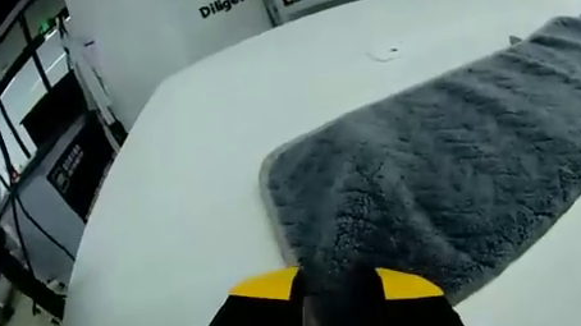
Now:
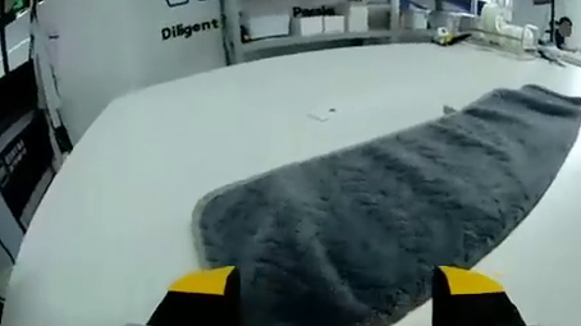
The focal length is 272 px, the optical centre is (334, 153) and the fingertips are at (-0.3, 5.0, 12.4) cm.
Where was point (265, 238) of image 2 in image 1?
[345, 187]
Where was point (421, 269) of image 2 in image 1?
[521, 212]
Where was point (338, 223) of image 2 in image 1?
[423, 164]
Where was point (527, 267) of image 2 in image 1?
out of view
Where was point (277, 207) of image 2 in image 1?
[353, 151]
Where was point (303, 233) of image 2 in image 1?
[388, 178]
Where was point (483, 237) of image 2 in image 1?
[577, 172]
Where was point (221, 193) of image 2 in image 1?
[289, 148]
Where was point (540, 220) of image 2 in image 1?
out of view
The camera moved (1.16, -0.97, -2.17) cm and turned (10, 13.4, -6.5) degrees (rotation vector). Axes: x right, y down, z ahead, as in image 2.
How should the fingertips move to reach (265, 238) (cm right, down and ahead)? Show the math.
Match in image 1: (345, 187)
Lens distortion: small
With the camera's turn undone = (345, 187) rotated by (-10, -13.4, 6.5) degrees = (273, 235)
Shift in x = 273 - 265 = 8 px, too small to triangulate
Depth by eye ~ 18.0 cm
Right of the camera ~ -4.8 cm
Down from the camera ~ 6.0 cm
From the fingertips = (right, down, depth) - fingertips = (-4.8, 6.0, 18.0) - (-0.3, 5.0, 12.4) = (-4.5, 1.0, 5.6) cm
Would the fingertips close on that exact spot? no
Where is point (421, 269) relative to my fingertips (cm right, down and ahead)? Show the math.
Match in image 1: (521, 212)
Lens distortion: too large to triangulate
Depth by eye ~ 15.3 cm
Right of the camera ~ 5.5 cm
Down from the camera ~ 7.3 cm
From the fingertips = (right, down, depth) - fingertips = (5.5, 7.3, 15.3) - (-0.3, 5.0, 12.4) = (5.8, 2.3, 2.9) cm
Would the fingertips close on that exact spot? no
